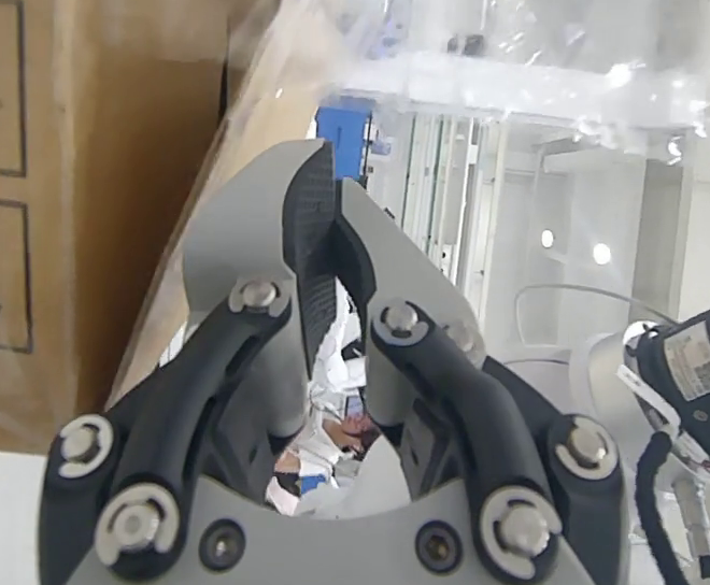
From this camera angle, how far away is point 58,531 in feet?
0.223

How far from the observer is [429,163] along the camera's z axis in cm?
695.1

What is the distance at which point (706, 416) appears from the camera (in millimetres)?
221

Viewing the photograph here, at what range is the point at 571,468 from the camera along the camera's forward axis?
0.073 meters

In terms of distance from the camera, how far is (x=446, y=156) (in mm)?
6803

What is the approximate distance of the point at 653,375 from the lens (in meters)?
0.237

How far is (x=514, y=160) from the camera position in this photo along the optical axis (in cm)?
660.4

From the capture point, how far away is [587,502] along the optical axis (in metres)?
0.070
